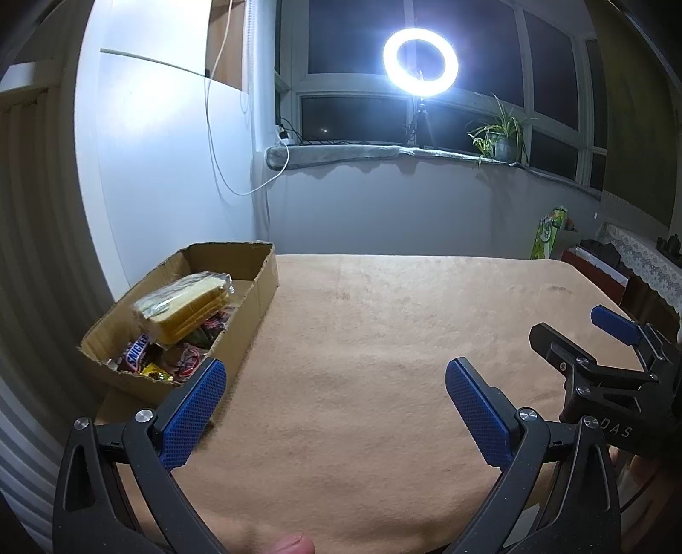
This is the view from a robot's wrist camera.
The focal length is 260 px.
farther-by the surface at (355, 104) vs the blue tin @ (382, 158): Blue tin not found
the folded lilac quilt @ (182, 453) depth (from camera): No folded lilac quilt visible
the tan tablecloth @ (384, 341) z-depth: 0.264m
